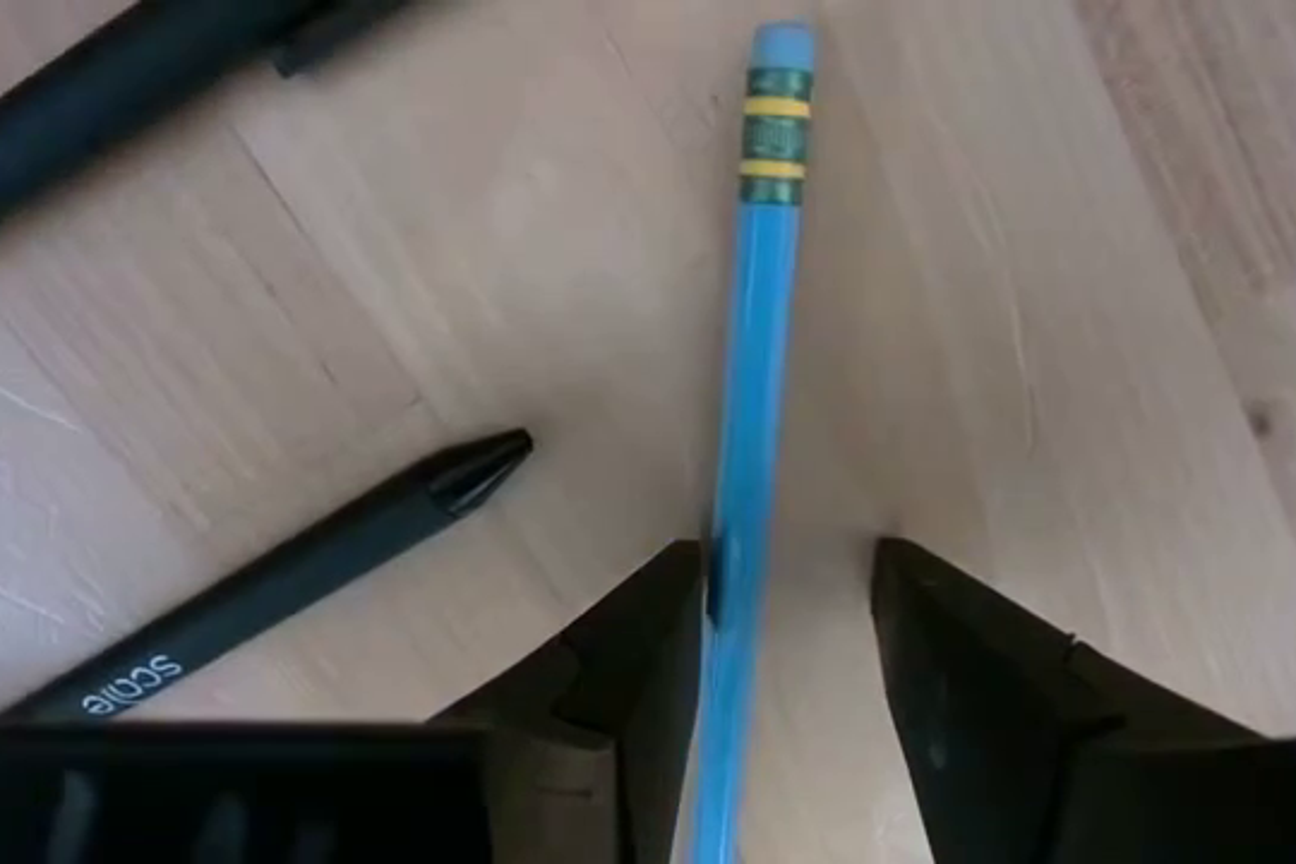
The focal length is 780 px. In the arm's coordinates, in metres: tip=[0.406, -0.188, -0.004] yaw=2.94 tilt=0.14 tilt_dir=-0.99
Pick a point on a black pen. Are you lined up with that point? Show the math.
Black pen: pixel (416, 505)
Where the gripper would land: (796, 572)
Offset right in the image ≈ -0.051 m
Offset up in the image ≈ 0.011 m
Image right, in the arm's axes = (cos(yaw), sin(yaw)) = (cos(2.94), sin(2.94)) = (-0.980, 0.200)
Image up, in the arm's axes = (-sin(yaw), cos(yaw)) = (-0.200, -0.980)
Move = offset right × image right + offset up × image up = -0.051 × (-0.980, 0.200) + 0.011 × (-0.200, -0.980) = (0.048, -0.021) m
New position = tip + move = (0.406, -0.188) + (0.048, -0.021) = (0.454, -0.209) m
Length of the move = √(0.048² + (-0.021)²) = 0.052 m
Lined up (within 0.02 m)? 0.052 ≥ 0.02, so no
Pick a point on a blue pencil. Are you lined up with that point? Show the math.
Blue pencil: pixel (778, 94)
Where the gripper would land: (796, 572)
Offset right in the image ≈ -0.002 m
Offset up in the image ≈ 0.062 m
Image right, in the arm's axes = (cos(yaw), sin(yaw)) = (cos(2.94), sin(2.94)) = (-0.980, 0.200)
Image up, in the arm's axes = (-sin(yaw), cos(yaw)) = (-0.200, -0.980)
Move = offset right × image right + offset up × image up = -0.002 × (-0.980, 0.200) + 0.062 × (-0.200, -0.980) = (-0.010, -0.061) m
New position = tip + move = (0.406, -0.188) + (-0.010, -0.061) = (0.396, -0.249) m
Length of the move = √((-0.010)² + (-0.061)²) = 0.062 m
Lined up (within 0.02 m)? 0.062 ≥ 0.02, so no
